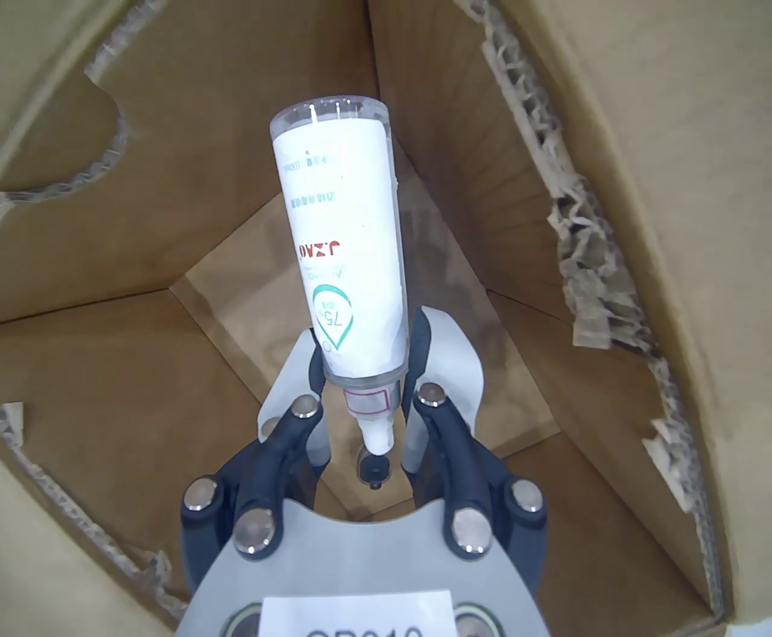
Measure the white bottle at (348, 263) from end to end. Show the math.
Actual span ~ 13.3 cm
Endpoints: (326, 98), (374, 454)
Span in pixels = sqrt((374 - 326)**2 + (454 - 98)**2) = 359 px
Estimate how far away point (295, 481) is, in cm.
7.1
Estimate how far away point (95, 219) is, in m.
0.114
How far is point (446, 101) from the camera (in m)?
0.097
